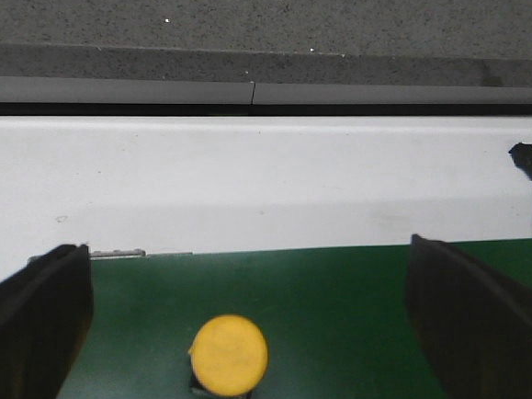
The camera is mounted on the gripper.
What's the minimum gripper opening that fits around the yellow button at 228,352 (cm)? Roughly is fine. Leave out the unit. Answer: 4
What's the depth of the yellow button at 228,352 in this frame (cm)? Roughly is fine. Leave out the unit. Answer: 22
